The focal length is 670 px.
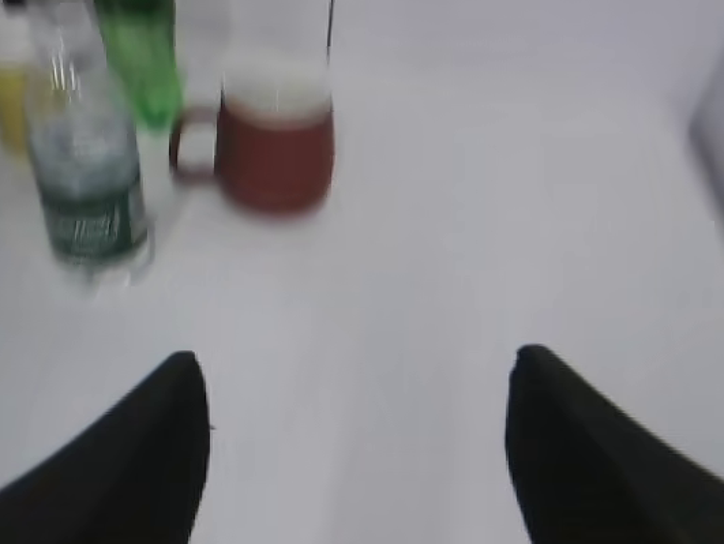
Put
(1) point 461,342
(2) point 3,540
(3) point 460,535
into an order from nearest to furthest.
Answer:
(2) point 3,540
(3) point 460,535
(1) point 461,342

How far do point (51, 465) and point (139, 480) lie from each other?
0.035 feet

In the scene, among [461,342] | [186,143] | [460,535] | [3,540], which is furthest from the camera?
[186,143]

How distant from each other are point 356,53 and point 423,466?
1.462 feet

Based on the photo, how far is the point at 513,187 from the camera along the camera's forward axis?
1.803 feet

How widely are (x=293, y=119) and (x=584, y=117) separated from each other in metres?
0.33

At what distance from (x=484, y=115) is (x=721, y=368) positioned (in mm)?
305

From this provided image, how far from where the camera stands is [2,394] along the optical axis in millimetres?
366

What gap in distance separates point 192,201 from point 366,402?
0.682 ft

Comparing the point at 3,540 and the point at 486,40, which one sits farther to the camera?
the point at 486,40

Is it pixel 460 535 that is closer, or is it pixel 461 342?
pixel 460 535

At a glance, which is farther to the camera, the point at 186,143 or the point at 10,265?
the point at 186,143

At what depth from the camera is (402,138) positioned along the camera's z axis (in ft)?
1.91

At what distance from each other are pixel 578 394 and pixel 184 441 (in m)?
0.06

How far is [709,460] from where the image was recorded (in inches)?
15.40

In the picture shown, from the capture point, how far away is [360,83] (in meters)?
0.64

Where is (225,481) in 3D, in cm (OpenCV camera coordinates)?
(-7.0, 10.7, 34.6)

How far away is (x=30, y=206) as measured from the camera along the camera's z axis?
47.2 cm

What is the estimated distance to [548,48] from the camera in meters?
0.65

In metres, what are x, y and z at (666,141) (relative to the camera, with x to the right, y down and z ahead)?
(0.286, -0.123, 0.629)

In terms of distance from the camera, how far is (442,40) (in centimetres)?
65.1

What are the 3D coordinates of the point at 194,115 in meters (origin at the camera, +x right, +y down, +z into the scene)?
(-0.123, -0.115, 0.492)

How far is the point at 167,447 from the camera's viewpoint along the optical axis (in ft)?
0.32
